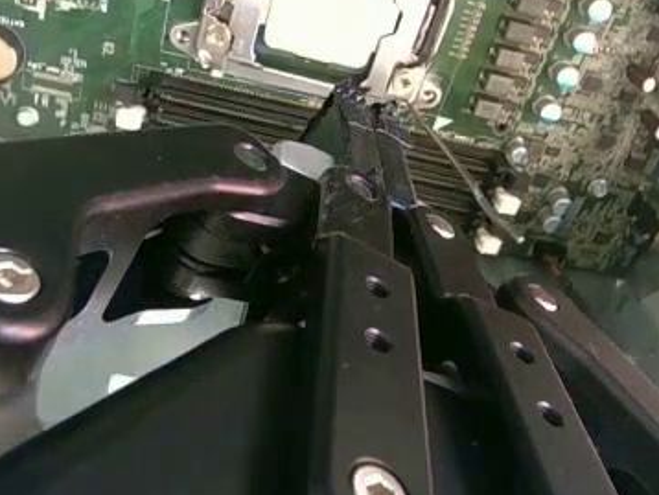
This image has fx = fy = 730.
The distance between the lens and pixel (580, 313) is 12.1cm.
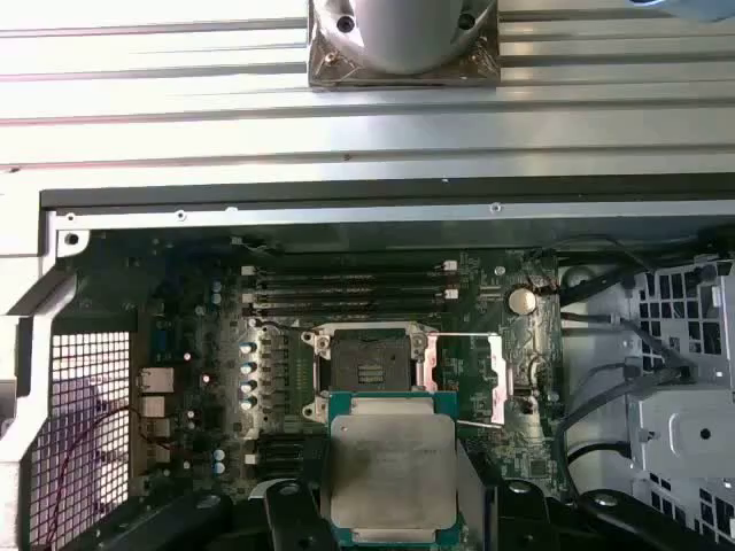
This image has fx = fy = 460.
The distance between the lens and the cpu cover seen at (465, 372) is 33.8cm.
